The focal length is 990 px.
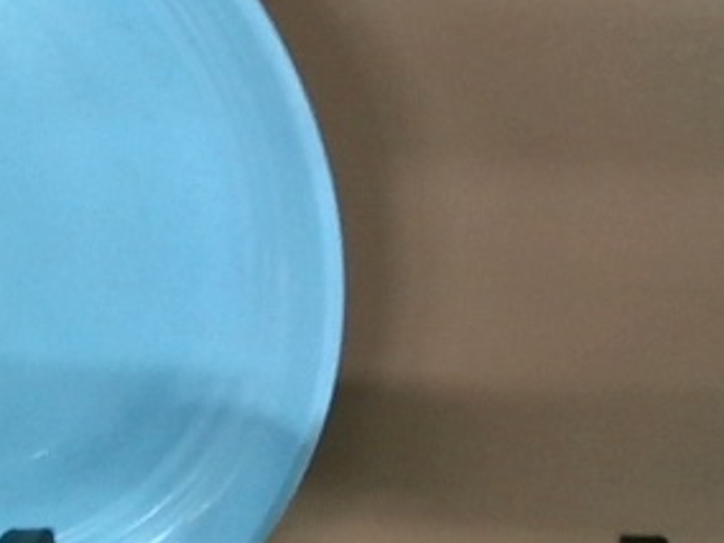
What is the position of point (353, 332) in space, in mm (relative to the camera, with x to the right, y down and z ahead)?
(-2, 12, 205)

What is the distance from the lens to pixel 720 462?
212 mm

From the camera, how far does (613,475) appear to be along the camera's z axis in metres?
0.214

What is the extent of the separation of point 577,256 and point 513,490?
2.19 inches

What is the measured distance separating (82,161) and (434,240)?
7.0 cm

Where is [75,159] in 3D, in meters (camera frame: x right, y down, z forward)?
(-0.054, -0.022, 0.189)

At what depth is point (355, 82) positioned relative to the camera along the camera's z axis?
186mm

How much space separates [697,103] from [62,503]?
0.504 ft

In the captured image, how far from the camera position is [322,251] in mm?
179

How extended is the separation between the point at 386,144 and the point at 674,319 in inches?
2.73

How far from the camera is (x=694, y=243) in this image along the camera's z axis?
7.63 inches

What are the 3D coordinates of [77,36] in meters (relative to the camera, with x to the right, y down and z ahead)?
(-0.052, -0.043, 0.180)

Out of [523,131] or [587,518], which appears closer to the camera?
[523,131]

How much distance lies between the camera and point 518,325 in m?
0.202

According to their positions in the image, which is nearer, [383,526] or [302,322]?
[302,322]

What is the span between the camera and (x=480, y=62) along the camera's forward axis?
18.3 centimetres

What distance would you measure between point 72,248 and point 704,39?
12.8 cm

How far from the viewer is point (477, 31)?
0.181 m

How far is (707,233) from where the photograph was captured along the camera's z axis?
0.193m

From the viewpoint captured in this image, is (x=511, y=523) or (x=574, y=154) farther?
(x=511, y=523)
